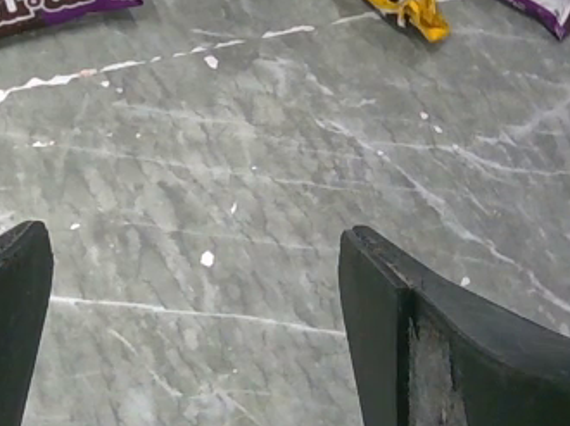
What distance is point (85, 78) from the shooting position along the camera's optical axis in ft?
1.178

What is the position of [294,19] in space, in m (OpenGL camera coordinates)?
(0.005, 0.113, -0.389)

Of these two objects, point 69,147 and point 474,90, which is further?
point 474,90

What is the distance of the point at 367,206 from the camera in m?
0.362

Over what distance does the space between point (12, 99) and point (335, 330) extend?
20.7 centimetres

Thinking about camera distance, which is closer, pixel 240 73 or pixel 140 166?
pixel 140 166

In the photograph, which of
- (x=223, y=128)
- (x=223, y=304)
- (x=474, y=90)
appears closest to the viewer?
(x=223, y=304)

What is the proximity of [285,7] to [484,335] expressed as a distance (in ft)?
1.089

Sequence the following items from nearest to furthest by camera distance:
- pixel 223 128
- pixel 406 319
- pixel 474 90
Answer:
pixel 406 319, pixel 223 128, pixel 474 90

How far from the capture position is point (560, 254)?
14.59 inches

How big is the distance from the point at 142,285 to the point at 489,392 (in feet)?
0.892

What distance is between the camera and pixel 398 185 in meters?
0.368

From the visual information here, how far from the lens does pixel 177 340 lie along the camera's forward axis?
32.7 centimetres

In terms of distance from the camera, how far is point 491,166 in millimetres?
380

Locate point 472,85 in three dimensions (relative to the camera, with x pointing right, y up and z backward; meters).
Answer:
(0.106, 0.073, -0.393)

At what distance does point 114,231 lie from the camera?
33.7 centimetres

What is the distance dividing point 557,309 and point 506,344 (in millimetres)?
298

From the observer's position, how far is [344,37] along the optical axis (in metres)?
0.391

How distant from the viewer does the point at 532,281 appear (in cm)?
36.4

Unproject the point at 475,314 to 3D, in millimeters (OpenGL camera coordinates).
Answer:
(26, -14, -98)

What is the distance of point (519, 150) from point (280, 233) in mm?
143

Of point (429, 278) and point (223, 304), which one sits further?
point (223, 304)

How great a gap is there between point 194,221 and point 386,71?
141mm
